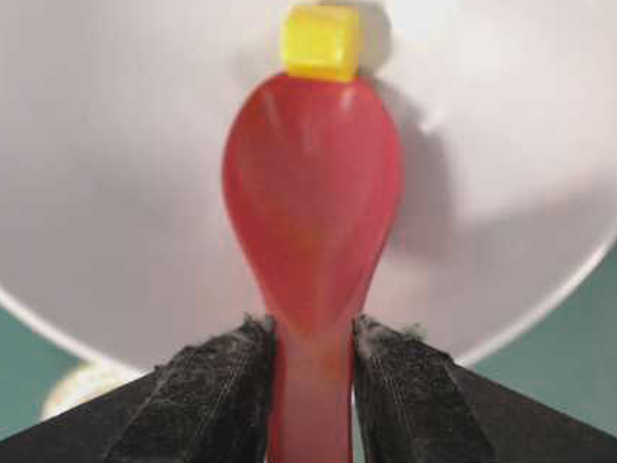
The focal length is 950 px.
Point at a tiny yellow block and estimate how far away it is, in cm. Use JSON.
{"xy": [318, 43], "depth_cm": 19.8}
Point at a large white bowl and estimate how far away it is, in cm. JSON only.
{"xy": [45, 155], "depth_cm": 20.1}
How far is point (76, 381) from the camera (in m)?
0.270
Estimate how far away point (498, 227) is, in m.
0.188
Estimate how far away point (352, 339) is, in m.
0.141
